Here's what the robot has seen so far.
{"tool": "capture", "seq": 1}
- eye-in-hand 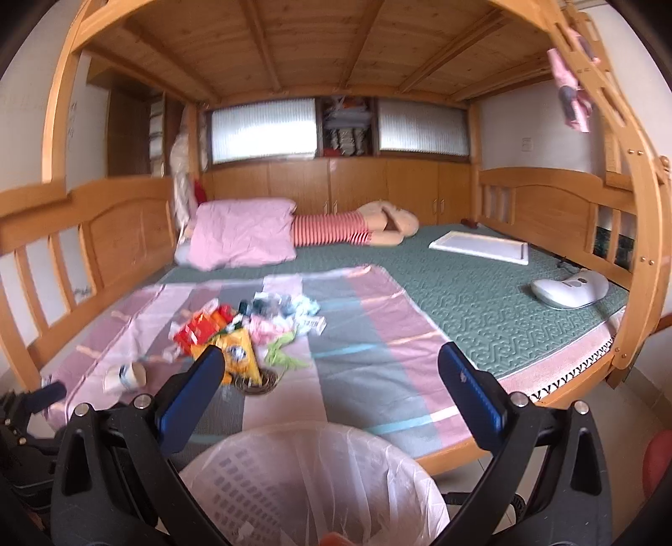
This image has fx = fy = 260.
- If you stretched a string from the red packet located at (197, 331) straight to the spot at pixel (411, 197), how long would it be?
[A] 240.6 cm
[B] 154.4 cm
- B
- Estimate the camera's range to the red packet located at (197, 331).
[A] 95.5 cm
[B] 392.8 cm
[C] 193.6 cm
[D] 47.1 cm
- D
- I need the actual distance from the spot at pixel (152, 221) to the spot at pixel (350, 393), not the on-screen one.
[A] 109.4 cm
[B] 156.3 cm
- A
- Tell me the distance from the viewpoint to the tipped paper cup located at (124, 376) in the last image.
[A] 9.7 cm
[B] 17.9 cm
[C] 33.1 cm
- C
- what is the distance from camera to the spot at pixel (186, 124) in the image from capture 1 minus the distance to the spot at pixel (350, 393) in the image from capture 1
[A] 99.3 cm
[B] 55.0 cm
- A
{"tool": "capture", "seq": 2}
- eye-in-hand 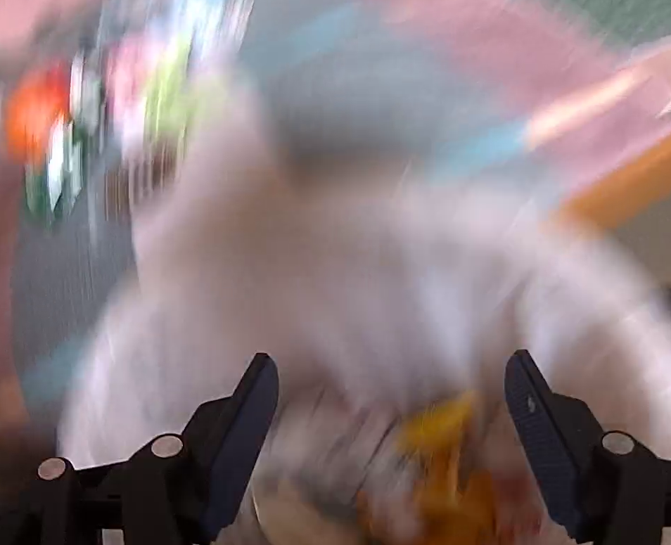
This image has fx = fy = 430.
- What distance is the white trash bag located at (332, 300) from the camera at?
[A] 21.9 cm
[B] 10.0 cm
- A
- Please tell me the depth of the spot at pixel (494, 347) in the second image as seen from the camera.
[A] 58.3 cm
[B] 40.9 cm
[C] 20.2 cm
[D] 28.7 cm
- C
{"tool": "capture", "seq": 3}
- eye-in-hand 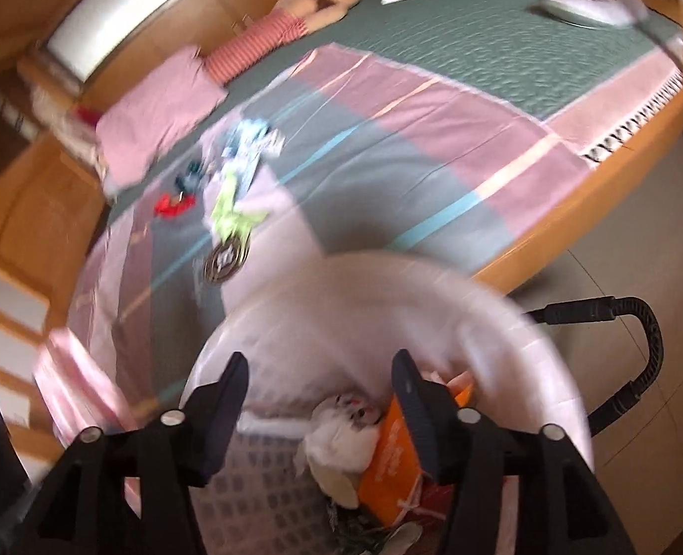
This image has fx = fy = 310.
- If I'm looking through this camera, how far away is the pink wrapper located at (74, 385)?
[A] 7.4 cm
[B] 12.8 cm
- B
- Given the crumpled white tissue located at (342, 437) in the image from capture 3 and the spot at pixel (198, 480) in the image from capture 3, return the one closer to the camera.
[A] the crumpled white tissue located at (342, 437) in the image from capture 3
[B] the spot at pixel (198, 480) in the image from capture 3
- B
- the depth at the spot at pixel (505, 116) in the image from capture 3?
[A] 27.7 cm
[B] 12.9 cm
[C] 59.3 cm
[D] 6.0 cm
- A
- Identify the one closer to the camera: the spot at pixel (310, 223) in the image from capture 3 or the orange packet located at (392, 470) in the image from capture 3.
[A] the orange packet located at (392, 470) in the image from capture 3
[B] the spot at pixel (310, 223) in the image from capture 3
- A
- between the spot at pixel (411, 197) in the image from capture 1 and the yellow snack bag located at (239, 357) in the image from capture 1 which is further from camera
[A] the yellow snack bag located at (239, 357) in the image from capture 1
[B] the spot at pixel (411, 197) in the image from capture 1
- B
